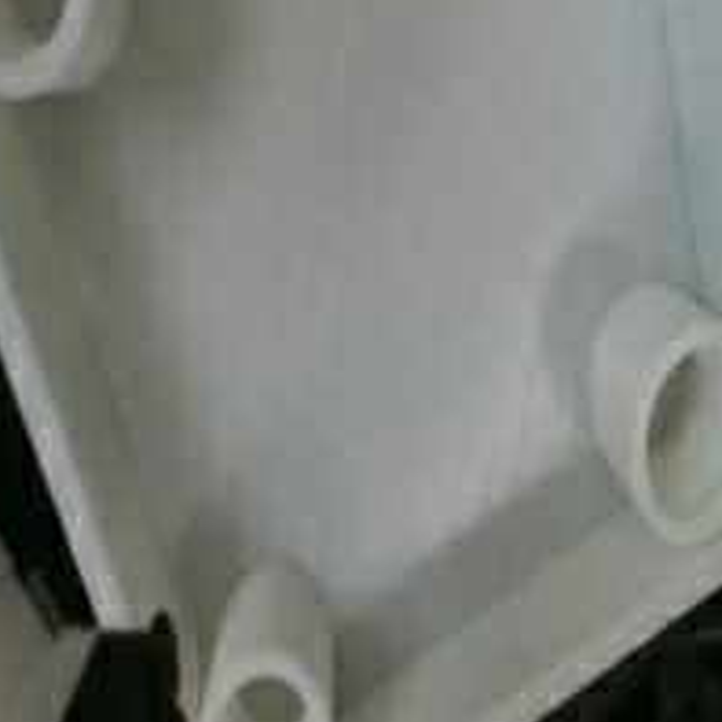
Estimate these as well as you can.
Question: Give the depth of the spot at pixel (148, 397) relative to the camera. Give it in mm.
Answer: That's 152 mm.

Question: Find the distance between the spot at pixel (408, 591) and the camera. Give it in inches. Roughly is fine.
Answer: Roughly 7 in.

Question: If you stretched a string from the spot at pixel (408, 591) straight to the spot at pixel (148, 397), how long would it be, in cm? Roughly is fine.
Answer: I get 8 cm.

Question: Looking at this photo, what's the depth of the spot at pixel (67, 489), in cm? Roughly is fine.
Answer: Roughly 13 cm from the viewpoint.

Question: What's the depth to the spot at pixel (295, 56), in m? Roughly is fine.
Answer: The spot at pixel (295, 56) sits about 0.14 m away.

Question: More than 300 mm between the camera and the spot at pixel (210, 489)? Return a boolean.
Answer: false

